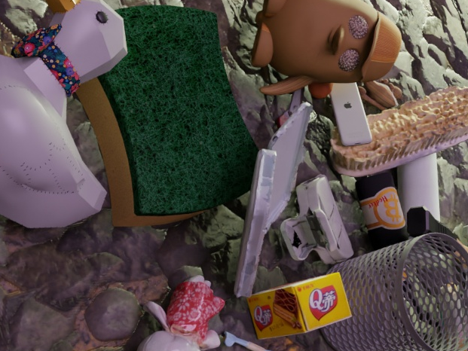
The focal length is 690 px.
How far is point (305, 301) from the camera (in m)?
0.860
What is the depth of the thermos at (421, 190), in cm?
111.9
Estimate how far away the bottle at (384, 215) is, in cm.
105.9
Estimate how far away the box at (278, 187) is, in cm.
84.4
